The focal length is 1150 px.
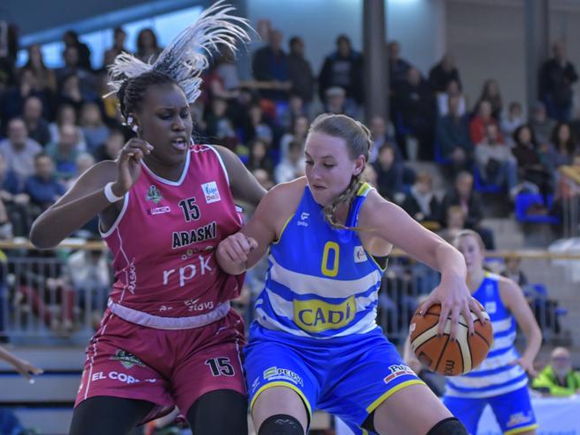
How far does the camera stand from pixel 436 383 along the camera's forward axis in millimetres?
11798

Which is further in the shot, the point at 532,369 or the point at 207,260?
the point at 532,369

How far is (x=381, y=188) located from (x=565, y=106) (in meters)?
5.17

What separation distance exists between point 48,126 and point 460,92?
20.3 ft

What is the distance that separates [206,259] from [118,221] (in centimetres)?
43

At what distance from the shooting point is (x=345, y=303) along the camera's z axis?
5.08 metres

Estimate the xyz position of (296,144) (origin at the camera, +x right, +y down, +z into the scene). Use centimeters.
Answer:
(8, -85, 1338)

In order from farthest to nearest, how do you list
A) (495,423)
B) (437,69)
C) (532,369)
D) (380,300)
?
(437,69) > (380,300) > (495,423) > (532,369)

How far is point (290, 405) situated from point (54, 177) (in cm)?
787

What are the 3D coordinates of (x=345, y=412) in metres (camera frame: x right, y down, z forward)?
(0.25, 0.86, 5.08)

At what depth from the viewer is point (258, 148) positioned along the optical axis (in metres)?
13.0

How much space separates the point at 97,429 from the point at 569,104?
13.6 m

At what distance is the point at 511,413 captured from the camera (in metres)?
7.99

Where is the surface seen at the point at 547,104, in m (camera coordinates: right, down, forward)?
(3.85, -1.70, 17.21)

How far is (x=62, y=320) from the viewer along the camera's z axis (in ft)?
37.0

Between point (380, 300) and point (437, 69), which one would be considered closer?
point (380, 300)

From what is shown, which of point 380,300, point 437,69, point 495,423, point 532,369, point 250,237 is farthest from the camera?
point 437,69

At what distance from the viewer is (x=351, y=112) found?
15615 mm

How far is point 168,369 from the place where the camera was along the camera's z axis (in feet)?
16.9

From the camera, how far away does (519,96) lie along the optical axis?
67.2ft

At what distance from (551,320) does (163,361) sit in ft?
28.0

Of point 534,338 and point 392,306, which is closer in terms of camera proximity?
point 534,338

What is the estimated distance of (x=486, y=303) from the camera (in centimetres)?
812
